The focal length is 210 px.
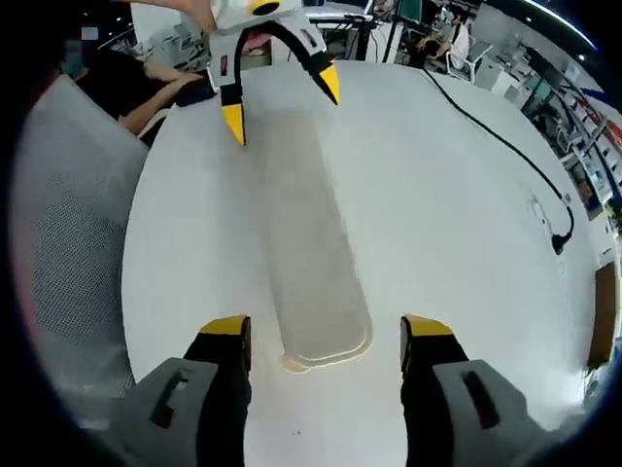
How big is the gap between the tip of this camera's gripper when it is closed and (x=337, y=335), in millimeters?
22

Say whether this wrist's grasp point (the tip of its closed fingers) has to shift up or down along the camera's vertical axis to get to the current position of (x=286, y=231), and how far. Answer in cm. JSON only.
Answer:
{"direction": "up", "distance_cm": 5.4}

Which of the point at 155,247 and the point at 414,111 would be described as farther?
the point at 414,111

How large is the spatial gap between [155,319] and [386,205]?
9.39 inches

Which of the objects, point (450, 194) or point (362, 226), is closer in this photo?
point (362, 226)

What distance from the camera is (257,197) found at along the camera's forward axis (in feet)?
0.598

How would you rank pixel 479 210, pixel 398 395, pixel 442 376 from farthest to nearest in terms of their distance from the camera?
pixel 479 210 → pixel 398 395 → pixel 442 376

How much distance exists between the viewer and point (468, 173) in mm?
211

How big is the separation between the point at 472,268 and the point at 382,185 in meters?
0.124

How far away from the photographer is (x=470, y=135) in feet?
0.834

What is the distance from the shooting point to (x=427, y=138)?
0.766ft

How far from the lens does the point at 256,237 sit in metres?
0.165

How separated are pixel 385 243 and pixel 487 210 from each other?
0.153 meters

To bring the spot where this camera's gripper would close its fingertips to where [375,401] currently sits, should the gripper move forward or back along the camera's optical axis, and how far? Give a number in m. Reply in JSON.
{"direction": "back", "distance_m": 0.019}

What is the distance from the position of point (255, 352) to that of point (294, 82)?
0.382 m

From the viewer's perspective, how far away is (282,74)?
0.308 meters

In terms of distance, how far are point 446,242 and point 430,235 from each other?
19mm

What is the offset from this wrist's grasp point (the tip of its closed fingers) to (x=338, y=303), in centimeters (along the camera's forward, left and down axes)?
(1.7, -0.2, -0.1)

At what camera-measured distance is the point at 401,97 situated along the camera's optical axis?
283 millimetres

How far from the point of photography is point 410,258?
16.0cm

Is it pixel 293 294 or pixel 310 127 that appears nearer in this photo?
pixel 293 294

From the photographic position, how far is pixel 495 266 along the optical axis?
15.7 cm

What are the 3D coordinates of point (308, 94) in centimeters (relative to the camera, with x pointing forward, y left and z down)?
(26.7, 1.8, -20.5)

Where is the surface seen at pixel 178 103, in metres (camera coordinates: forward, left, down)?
(0.265, 0.268, -0.237)

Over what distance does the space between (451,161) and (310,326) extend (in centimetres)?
25.0

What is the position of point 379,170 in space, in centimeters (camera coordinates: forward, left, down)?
(20.1, -6.1, -6.0)

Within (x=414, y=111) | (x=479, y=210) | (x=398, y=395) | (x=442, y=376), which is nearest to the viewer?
(x=442, y=376)
